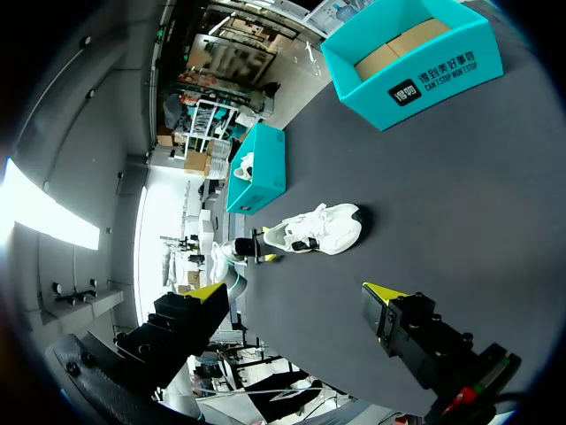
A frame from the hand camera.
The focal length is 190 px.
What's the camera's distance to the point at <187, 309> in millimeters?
65 mm
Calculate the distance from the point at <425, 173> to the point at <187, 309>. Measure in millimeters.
380 mm
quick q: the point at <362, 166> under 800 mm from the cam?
yes
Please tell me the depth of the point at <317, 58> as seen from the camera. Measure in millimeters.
2001 mm
